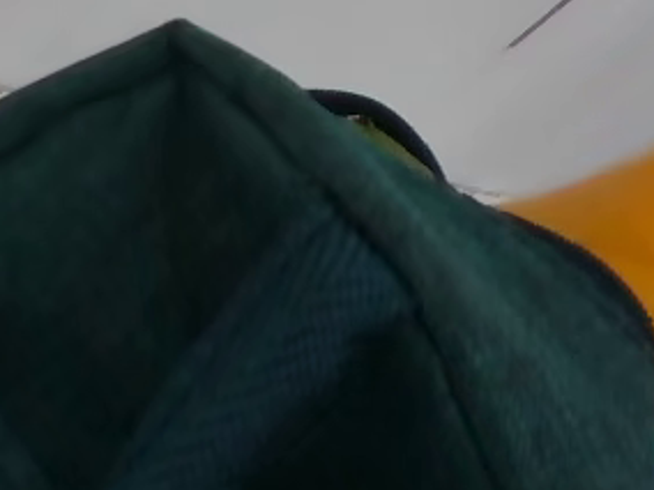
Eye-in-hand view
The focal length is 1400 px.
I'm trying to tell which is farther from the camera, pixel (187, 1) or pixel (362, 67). pixel (362, 67)
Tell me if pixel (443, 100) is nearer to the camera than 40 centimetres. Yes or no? no
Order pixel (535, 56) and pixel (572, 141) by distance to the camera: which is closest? pixel (535, 56)
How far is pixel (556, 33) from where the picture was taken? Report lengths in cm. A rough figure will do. approx. 73 centimetres
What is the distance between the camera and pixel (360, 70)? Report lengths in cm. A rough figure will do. approx. 65 centimetres
